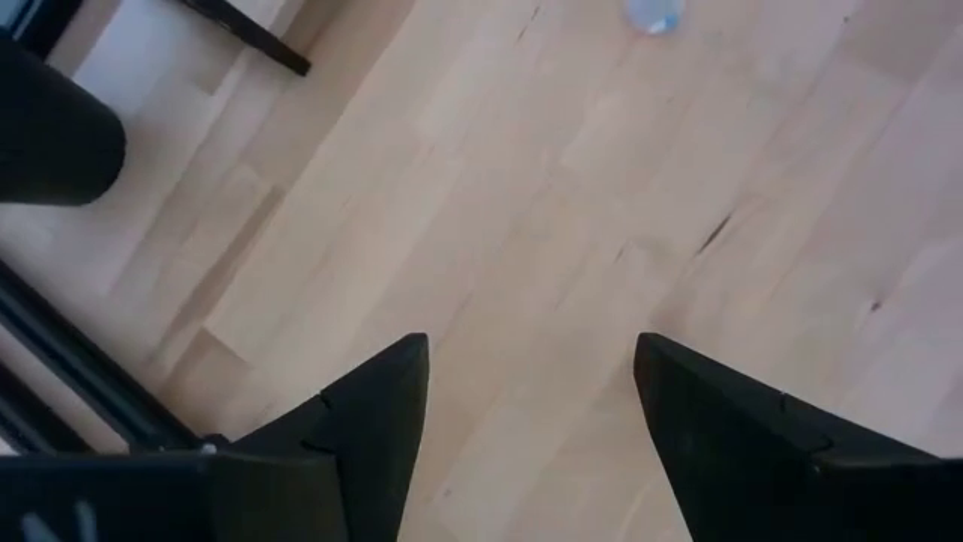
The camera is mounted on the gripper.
<question>Give the lateral move that would center the gripper on the black pot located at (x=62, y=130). A rough figure will do.</question>
<answer>28cm to the left</answer>
<question>In the picture from the camera on the wrist, what's the up/down difference between the black pot and the gripper's direction line? A rough figure will do.</question>
<answer>4cm up</answer>
<question>From the fingertips, how far forward (along the gripper axis) is the black pot? A rough figure will do.</question>
<answer>22cm</answer>
